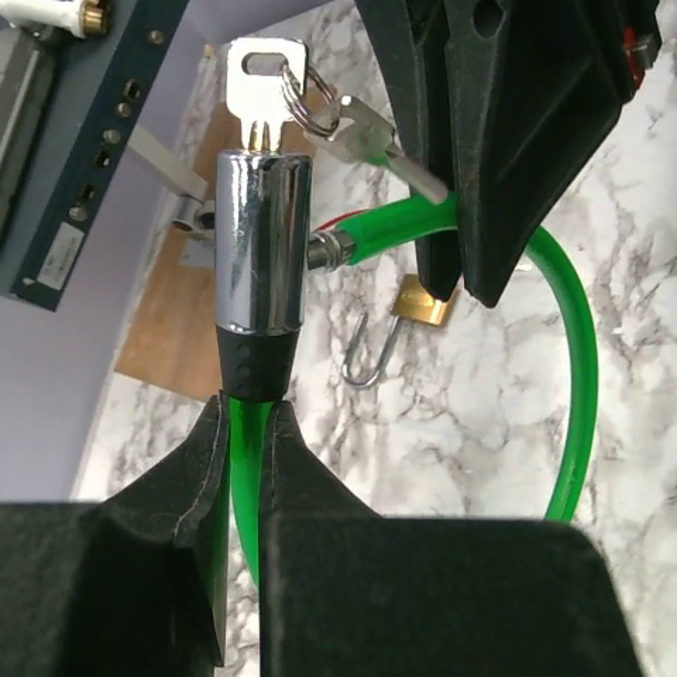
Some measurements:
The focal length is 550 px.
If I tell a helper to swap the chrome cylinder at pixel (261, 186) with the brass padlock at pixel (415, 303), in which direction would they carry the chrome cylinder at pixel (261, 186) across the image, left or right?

Right.

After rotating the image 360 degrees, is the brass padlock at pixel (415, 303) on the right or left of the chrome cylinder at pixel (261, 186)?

Right.

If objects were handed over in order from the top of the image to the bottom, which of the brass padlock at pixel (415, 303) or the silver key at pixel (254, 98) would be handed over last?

The brass padlock.

